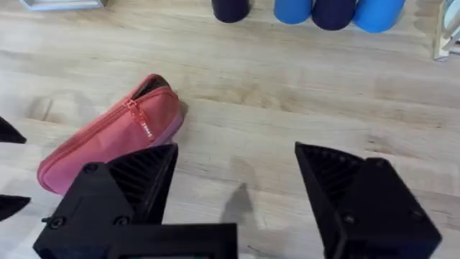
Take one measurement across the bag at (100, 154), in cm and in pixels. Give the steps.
Actual size: about 22.5 cm
Edges: (53, 192), (176, 94)
Size in the image = sqrt((176 - 53)^2 + (192 - 94)^2) = 157 px
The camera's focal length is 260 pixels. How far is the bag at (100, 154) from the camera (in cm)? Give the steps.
Depth = focal length * actual size / size in the image = 260 * 22.5 / 157 = 37.3 cm
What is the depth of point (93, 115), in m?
0.481
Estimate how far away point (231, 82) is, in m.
0.474
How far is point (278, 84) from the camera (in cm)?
46.2
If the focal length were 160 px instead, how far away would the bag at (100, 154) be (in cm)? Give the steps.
Depth = focal length * actual size / size in the image = 160 * 22.5 / 157 = 22.9 cm
